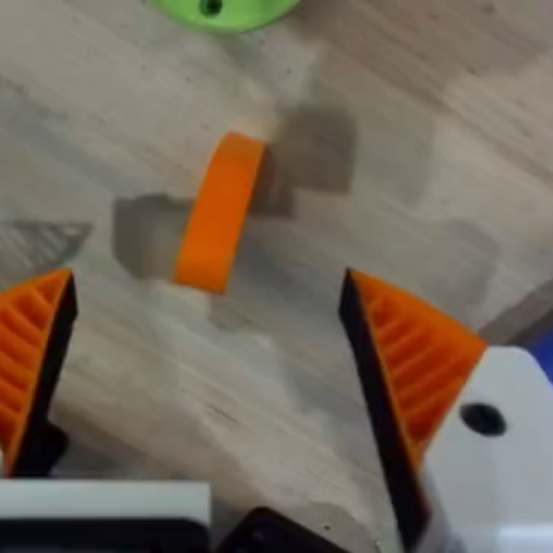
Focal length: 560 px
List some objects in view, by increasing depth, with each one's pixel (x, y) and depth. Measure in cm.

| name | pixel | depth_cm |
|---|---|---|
| orange curved block | [426, 357] | 11.2 |
| orange curved block | [205, 260] | 20.5 |

